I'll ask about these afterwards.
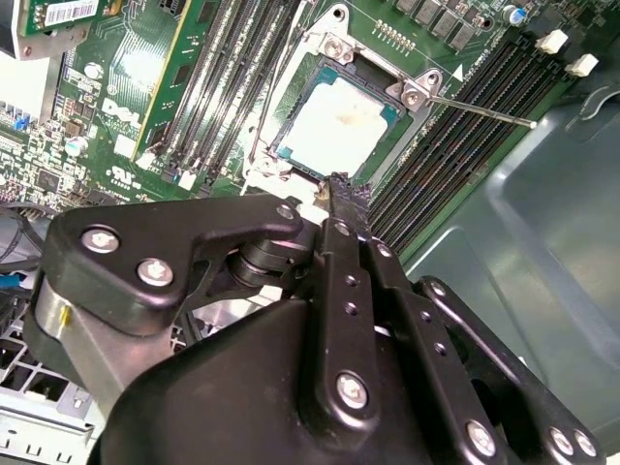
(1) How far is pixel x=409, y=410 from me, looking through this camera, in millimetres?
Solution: 73 millimeters
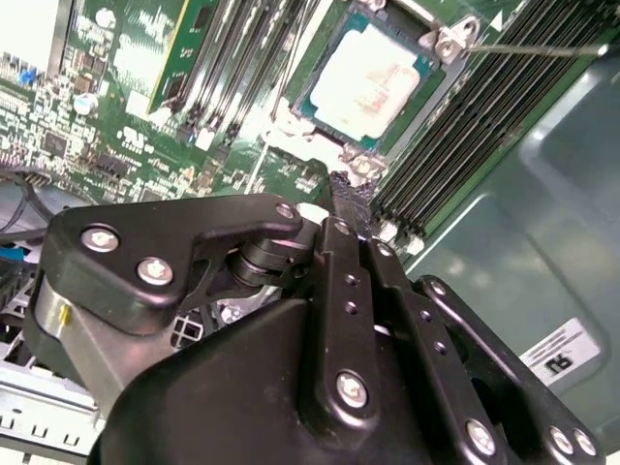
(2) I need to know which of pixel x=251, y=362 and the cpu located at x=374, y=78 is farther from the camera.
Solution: The cpu located at x=374, y=78
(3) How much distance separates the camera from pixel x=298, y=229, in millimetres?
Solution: 119 millimeters
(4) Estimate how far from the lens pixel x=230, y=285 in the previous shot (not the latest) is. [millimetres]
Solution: 107 millimeters
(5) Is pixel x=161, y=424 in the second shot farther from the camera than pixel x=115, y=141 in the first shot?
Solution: Nope
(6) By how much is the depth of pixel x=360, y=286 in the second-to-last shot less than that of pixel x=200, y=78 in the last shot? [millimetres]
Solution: 95 millimeters
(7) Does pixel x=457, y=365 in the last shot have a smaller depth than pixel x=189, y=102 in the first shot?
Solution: Yep
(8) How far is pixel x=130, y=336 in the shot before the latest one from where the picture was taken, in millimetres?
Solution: 69 millimeters
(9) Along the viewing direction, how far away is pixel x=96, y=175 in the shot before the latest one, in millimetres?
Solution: 225 millimeters
